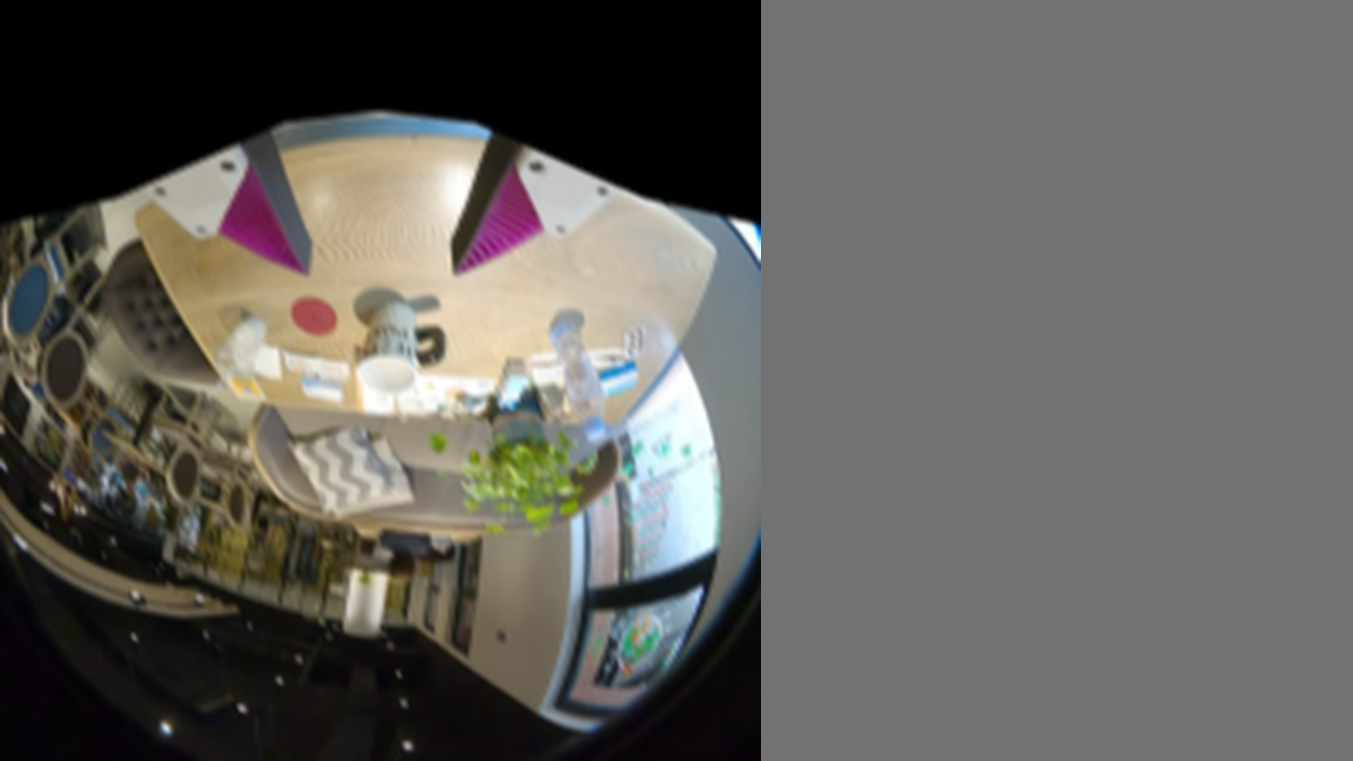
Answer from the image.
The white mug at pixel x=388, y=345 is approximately 121 mm in width.
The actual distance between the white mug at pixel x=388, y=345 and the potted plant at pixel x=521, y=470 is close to 369 mm.
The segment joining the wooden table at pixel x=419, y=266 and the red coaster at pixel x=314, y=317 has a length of 221 mm.
